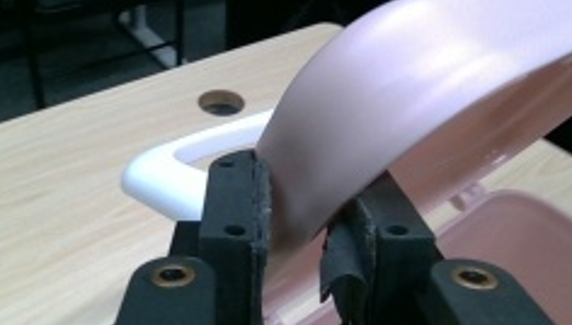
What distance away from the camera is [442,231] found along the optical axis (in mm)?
276

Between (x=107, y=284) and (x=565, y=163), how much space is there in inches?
17.90

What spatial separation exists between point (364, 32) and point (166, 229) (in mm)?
346

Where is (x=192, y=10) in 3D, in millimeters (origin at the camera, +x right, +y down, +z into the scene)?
(-388, -627, 2155)

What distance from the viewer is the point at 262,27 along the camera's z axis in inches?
61.66

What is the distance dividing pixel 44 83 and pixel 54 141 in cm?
127.6

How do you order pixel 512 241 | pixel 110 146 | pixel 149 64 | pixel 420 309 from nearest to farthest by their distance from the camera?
pixel 420 309 < pixel 512 241 < pixel 110 146 < pixel 149 64

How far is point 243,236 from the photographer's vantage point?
7.4cm

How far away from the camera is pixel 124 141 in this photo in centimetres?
48.8

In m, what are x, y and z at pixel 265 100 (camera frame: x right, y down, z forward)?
(-0.023, -0.067, 0.570)

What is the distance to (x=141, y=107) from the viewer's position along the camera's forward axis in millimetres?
532

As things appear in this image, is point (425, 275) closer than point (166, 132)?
Yes

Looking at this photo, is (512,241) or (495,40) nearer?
(495,40)

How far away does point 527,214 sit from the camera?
12.11 inches

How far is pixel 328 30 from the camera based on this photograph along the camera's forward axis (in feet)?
2.361

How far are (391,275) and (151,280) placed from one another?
34 millimetres

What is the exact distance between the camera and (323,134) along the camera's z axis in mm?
91

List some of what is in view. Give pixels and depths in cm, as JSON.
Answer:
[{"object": "glossy pink plastic lid", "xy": [512, 35], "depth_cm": 9.6}]
